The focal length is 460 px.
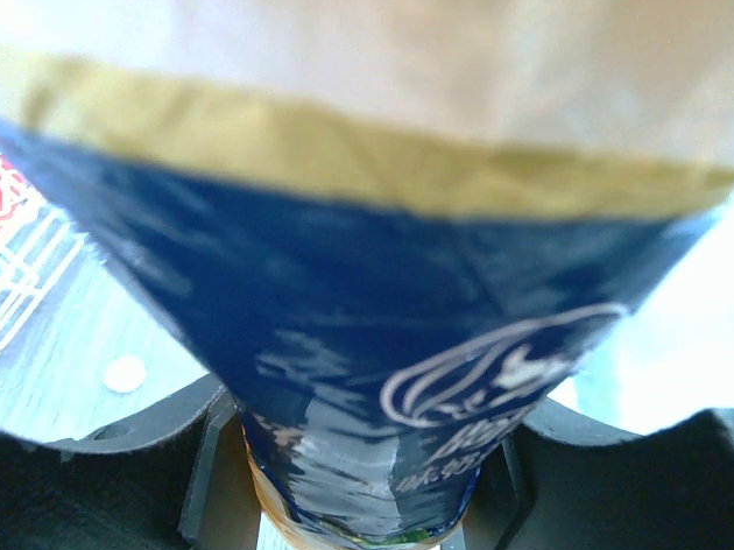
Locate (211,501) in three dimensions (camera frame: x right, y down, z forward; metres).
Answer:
(-0.027, 0.040, 0.079)

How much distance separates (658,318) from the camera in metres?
0.467

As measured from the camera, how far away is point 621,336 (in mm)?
457

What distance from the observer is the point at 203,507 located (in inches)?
2.97

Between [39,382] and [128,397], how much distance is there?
8.9 cm

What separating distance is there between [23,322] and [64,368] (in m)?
0.075

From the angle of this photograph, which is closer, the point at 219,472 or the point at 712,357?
the point at 219,472

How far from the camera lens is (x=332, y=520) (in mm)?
95

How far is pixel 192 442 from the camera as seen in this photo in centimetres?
7.6

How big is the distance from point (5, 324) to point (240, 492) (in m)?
0.485

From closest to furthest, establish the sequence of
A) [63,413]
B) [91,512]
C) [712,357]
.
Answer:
1. [91,512]
2. [63,413]
3. [712,357]

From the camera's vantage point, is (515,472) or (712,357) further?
(712,357)

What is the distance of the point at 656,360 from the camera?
44.3 cm

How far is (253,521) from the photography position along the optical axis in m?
0.107

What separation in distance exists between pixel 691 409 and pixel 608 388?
7.5 centimetres

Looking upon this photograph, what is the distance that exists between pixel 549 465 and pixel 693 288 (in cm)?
52.4

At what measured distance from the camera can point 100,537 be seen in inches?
2.10

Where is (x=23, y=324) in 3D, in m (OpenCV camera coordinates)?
(-0.342, 0.049, 0.452)

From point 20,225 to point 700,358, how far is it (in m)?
0.734

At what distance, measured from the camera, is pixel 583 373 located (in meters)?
0.435

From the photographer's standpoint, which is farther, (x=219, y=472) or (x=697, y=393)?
(x=697, y=393)

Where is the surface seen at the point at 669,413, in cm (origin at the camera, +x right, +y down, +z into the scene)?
(27.9, 12.7, 41.5)

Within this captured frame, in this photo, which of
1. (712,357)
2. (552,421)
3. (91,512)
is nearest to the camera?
(91,512)
